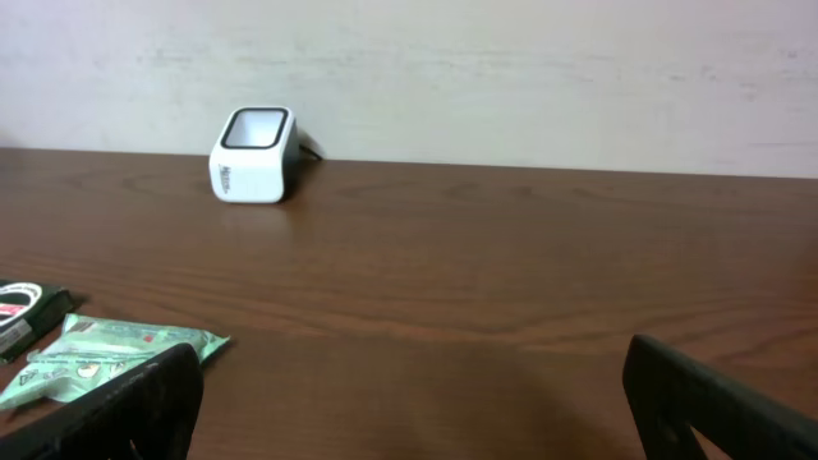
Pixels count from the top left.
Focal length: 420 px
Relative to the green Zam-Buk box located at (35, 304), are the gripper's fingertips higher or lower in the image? Lower.
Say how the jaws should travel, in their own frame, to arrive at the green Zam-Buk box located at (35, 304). 11.2 inches to the left; 4.4 inches down; 7.4 inches forward.
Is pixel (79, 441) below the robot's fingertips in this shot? Yes.
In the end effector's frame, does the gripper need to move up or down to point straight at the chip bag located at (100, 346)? Down.
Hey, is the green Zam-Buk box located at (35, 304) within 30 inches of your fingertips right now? Yes.
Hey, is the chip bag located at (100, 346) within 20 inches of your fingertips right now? Yes.
